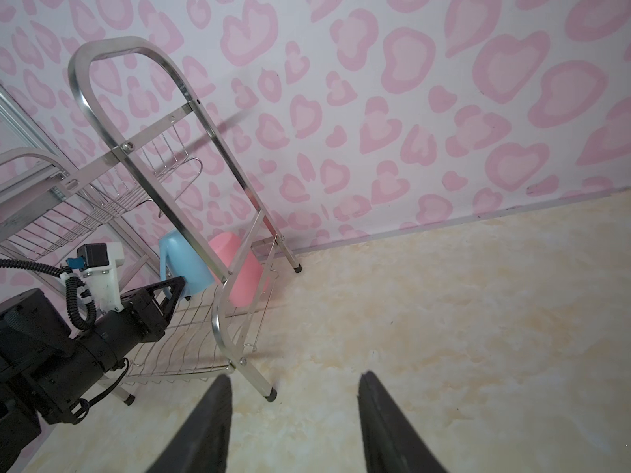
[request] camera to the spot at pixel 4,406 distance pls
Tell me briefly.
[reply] Close to 23.4 cm.
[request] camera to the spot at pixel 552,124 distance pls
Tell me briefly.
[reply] Close to 37.7 cm.
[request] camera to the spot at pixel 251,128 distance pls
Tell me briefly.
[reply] Close to 47.6 cm.
